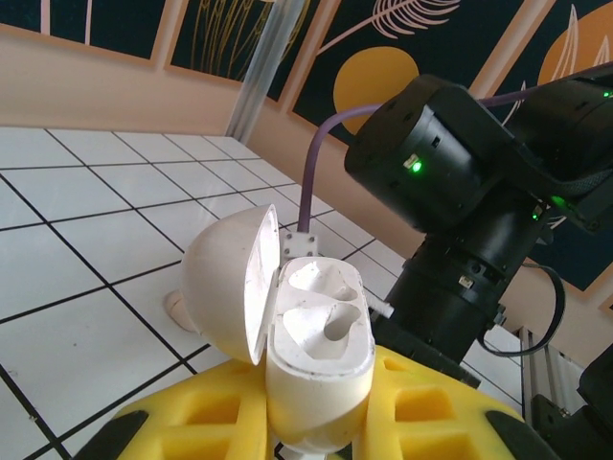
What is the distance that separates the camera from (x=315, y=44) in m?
0.792

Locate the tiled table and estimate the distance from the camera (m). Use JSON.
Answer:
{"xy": [77, 316], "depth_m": 0.296}

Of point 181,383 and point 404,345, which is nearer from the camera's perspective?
point 181,383

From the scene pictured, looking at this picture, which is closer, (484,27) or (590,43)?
(590,43)

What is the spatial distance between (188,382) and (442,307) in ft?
0.561

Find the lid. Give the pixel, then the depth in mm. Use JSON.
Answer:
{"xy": [225, 287], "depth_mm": 66}

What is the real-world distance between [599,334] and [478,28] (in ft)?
1.852

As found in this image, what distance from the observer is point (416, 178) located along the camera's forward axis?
0.189m

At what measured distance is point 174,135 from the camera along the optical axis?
2.315 ft

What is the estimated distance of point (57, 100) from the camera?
548 millimetres

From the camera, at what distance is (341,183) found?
2.679 ft

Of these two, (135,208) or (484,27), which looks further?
(484,27)

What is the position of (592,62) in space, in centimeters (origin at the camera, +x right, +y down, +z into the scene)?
(44.9, -26.4, 58.6)

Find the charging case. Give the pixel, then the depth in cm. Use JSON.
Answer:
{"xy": [321, 350], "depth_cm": 7.2}

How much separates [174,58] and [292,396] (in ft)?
2.386

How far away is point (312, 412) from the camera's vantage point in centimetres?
6.5

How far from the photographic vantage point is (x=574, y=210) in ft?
0.625

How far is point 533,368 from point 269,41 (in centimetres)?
78.7

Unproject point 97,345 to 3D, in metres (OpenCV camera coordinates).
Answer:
(-0.156, 0.085, 0.283)

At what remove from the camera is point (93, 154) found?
0.515m
